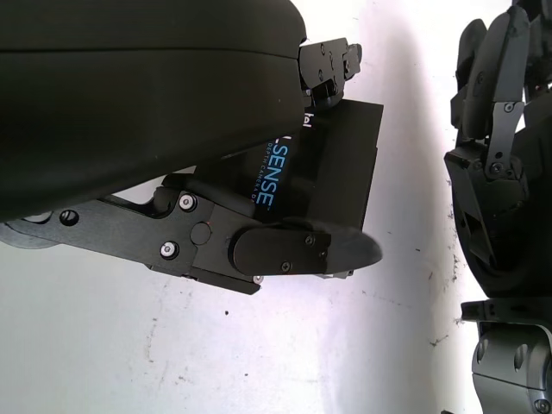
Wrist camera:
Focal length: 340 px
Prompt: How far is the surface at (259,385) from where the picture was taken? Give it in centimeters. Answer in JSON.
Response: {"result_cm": 20.6}

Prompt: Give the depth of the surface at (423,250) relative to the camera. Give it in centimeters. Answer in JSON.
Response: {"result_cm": 27.2}

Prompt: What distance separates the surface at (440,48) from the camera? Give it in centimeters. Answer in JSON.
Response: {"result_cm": 34.6}

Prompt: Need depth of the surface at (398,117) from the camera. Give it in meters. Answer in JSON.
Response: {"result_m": 0.302}

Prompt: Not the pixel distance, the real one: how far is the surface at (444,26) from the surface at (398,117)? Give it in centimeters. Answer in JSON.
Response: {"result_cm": 14.4}

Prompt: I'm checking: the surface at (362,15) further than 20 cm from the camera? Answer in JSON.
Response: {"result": true}

